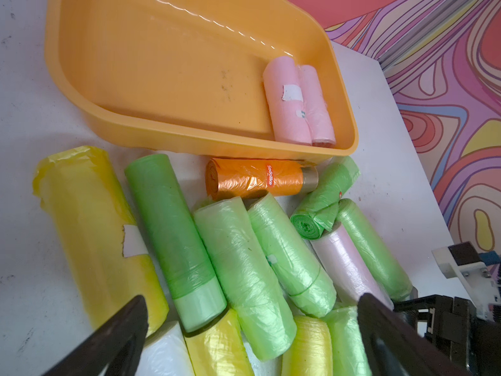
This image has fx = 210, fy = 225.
[request] Is the white label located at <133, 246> inside the sphere of radius 9 cm centered on the gripper fingertips?
A: Yes
B: No
[reply] B
[request] Which way, left or right, should the yellow roll located at <216, 348> be dragged across the image to reach the white label?
A: left
B: right
[reply] A
[request] If the white label were slid to the yellow roll located at <216, 348>, which way would it move in the image, down or up?
A: down
B: up
[reply] A
[request] On screen, must the white label move down or up to reach the white roll located at <165, 364>?
A: up
B: down
[reply] B
[request] Keeping the camera still, which direction would the white roll located at <165, 364> have to move to be centred left-to-right in the image? Select left or right.
A: right
B: left
[reply] A
